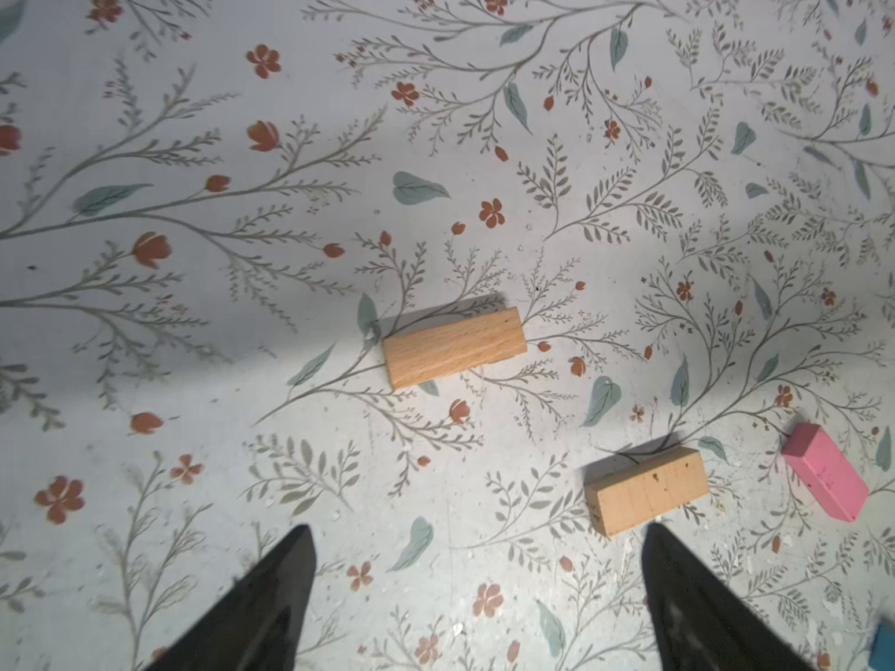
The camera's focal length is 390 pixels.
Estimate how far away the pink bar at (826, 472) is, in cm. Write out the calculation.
Real size ≈ 3.2 cm
Edge pixels: (808, 487), (846, 458)
Apparent size = √((846 - 808)² + (487 - 458)²) = 48 px
Distance from the camera = focal length · real size / apparent size = 390 · 3.2 / 48 = 26.0 cm
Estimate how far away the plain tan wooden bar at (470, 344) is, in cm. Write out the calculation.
Real size ≈ 7.5 cm
Edge pixels: (387, 365), (523, 332)
Apparent size = √((523 - 387)² + (365 - 332)²) = 140 px
Distance from the camera = focal length · real size / apparent size = 390 · 7.5 / 140 = 20.9 cm
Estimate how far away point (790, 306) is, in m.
0.294
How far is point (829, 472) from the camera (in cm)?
26.6
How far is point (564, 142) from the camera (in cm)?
25.4
